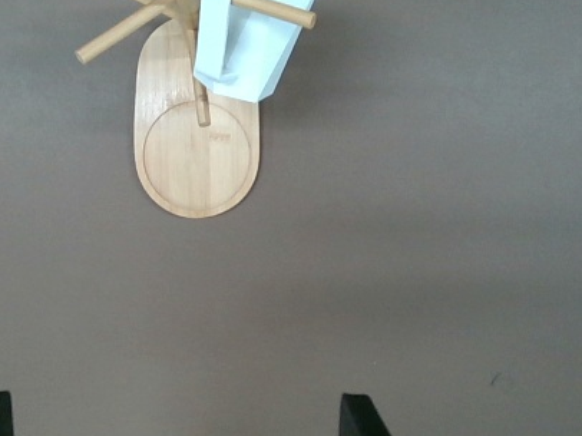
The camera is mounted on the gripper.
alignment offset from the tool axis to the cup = right: 1.4 in, up: 6.6 in
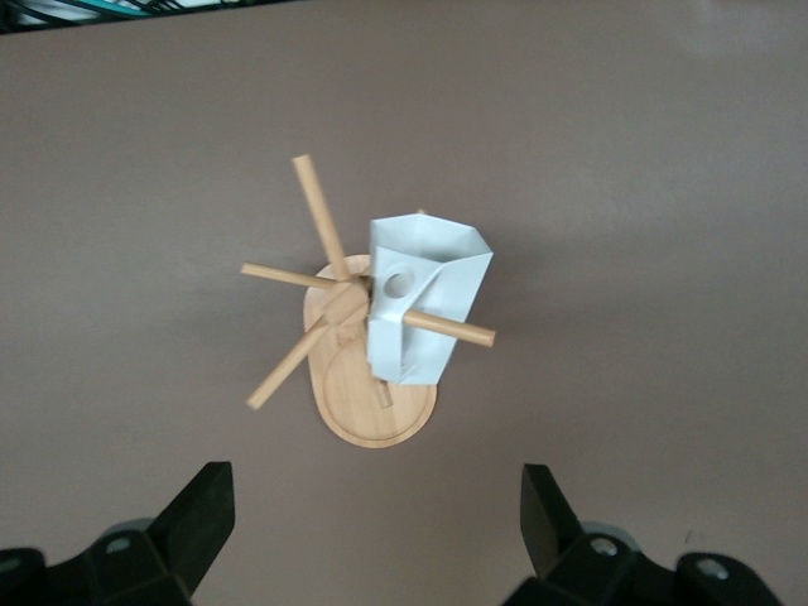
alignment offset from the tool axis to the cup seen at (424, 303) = right: 0.8 in, up: 2.1 in
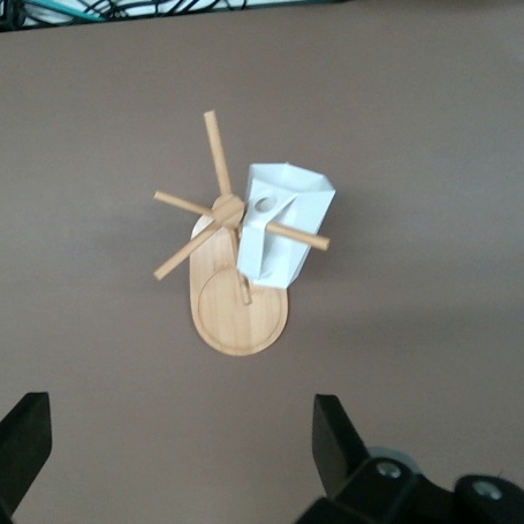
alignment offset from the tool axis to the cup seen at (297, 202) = right: 3.4 in, up: 3.4 in
